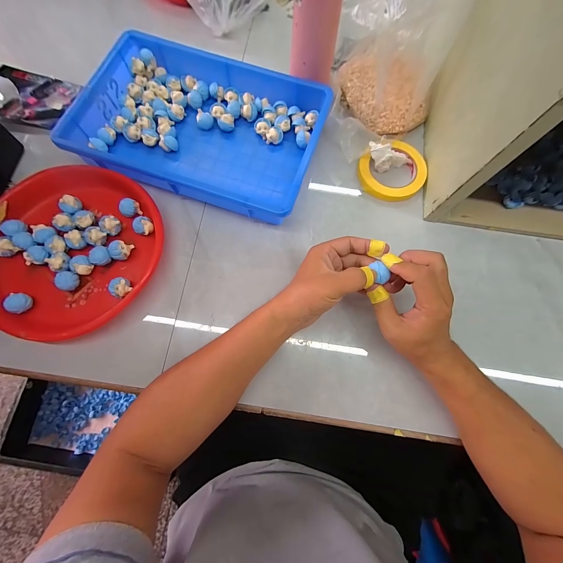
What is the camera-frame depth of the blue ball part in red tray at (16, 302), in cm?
36.4
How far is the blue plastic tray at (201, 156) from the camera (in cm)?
42.5
